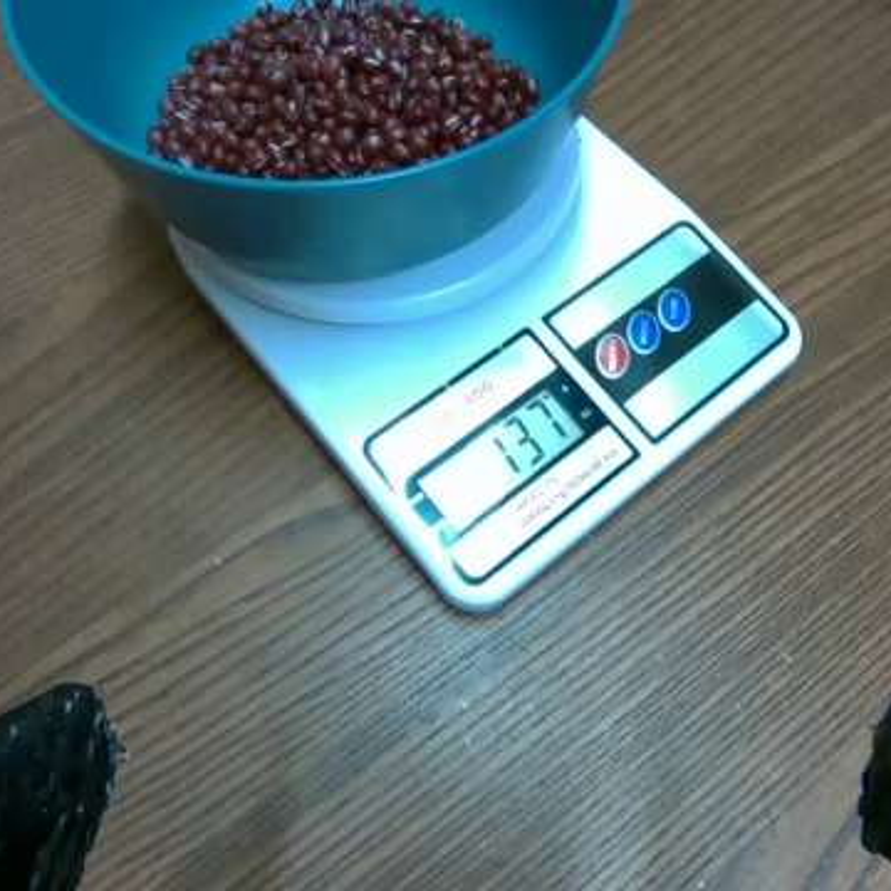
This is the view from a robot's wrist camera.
Q: What's the forward offset of the scale @ column 686, row 322 from the fingertips along the tool axis?
A: around 0.189 meters
Q: What's the forward offset of the bowl @ column 379, row 221 from the fingertips along the tool axis?
A: around 0.132 meters
Q: Within 0.02 meters, is the end effector aimed at the bowl @ column 379, row 221?
A: nope
Q: How far left or right should I steer the arm to line up with the scale @ column 686, row 322?
A: 0.061 meters right
